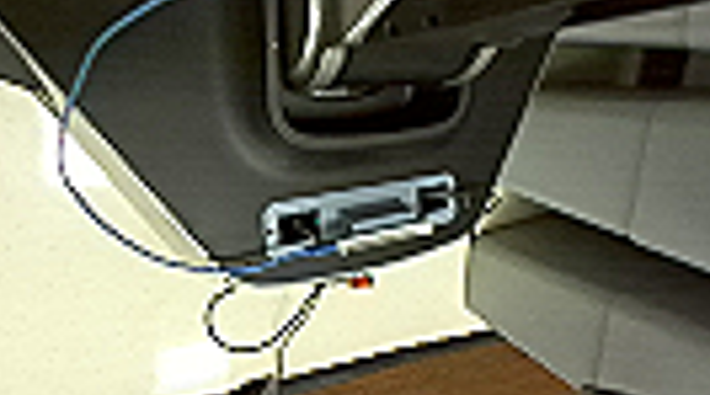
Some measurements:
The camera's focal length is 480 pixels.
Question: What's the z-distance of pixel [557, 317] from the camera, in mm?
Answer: Roughly 901 millimetres.

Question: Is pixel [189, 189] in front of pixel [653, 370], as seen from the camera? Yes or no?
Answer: Yes.

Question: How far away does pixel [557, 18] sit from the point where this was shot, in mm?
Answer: Roughly 229 millimetres.

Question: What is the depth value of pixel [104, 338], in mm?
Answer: Roughly 721 millimetres.

